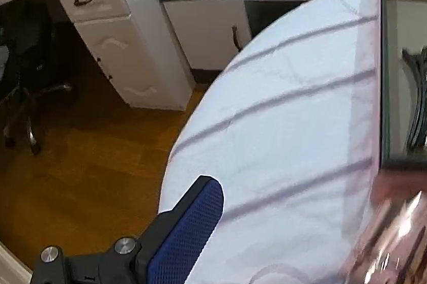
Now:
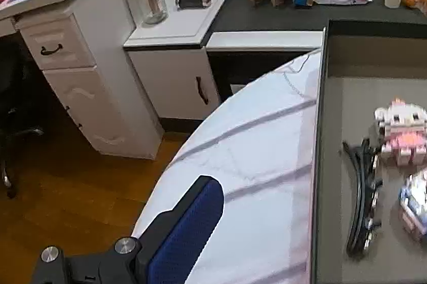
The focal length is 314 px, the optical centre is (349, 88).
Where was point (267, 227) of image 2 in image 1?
[325, 126]
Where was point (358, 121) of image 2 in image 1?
[413, 36]
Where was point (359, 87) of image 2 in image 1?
[412, 8]
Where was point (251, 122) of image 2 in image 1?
[307, 34]
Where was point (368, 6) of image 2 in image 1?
out of view
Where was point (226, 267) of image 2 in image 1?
[280, 166]
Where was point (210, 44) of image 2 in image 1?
out of view
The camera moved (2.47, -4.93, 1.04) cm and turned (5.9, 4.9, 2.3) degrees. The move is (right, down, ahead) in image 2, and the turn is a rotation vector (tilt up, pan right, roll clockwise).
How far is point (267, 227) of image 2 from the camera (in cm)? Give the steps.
In image 1: (325, 126)
Lens distortion: too large to triangulate
Depth: about 20.3 cm
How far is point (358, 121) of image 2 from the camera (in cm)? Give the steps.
In image 1: (413, 36)
Lens distortion: small
Corrected for the turn = (413, 36) rotated by (-5.9, -4.9, -2.3) degrees = (383, 67)
Disparity in y = 67 - 121 = -54 px
Pixels from centre = 67 - 88 = -21 px
Depth = (focal length * move down - pixels from centre * move ahead) / disparity = (314 * (-4.93) - (-21) * 1.04) / (-54) = (-1548.02 - (-21.84)) / (-54) = -1526.18 / (-54) = 28.3 cm
